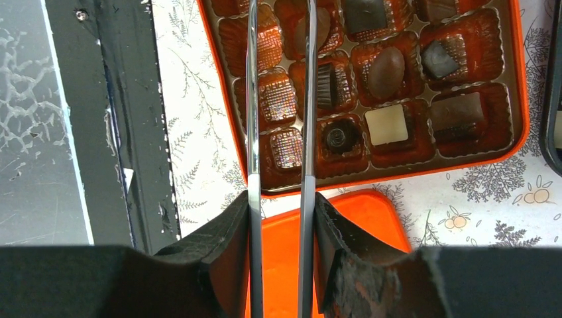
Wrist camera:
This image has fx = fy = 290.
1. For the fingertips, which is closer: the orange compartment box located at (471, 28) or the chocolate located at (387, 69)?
The chocolate.
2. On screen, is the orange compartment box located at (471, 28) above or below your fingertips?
Above.
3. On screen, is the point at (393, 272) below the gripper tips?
Yes.
